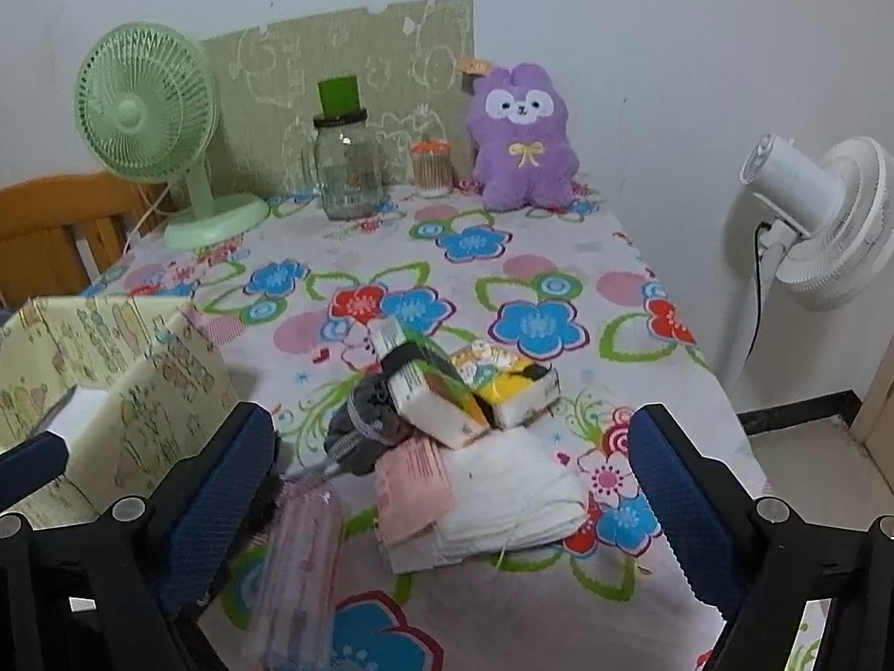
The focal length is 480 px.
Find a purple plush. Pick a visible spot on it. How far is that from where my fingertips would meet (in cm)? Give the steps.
Where the fingertips would meet: at (454, 410), depth: about 12.9 cm
Purple plush: at (516, 117), depth: about 59.7 cm
Ahead = object depth - fingertip depth = 59.7 - 12.9 = 46.8 cm
Right of the fingertips: about 8.5 cm
Down from the fingertips: about -24.5 cm
Distance = sqrt(ahead^2 + right^2 + down^2) = sqrt(46.8^2 + 8.5^2 + (-24.5)^2) = 53.5 cm
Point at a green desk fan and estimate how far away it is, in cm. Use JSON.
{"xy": [147, 107], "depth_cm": 47.1}
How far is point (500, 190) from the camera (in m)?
0.60
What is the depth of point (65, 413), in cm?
30.5
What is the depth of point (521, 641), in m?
0.17
